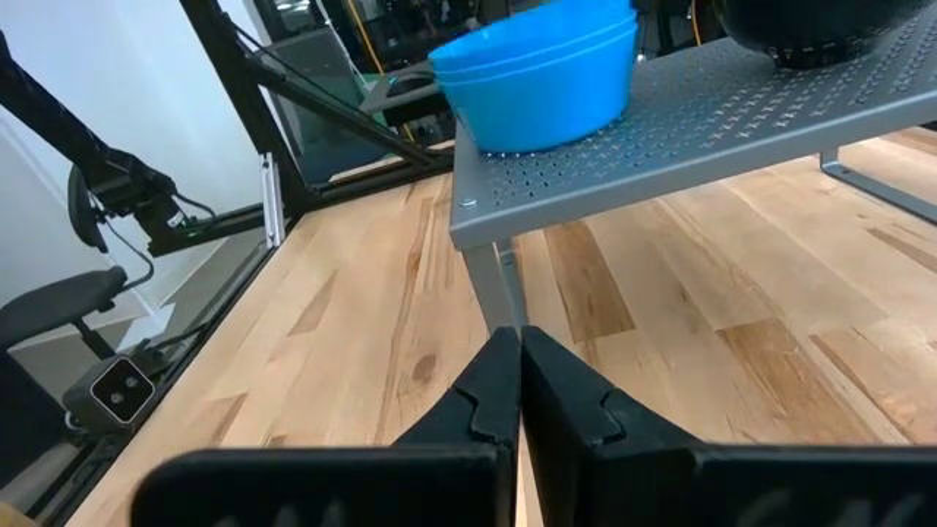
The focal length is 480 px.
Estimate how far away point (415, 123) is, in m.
1.143
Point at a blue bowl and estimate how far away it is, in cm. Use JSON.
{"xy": [538, 107], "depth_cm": 24.2}
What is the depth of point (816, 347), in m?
0.268
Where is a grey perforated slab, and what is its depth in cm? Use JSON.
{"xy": [726, 116], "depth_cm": 23.6}
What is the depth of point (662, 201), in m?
0.468
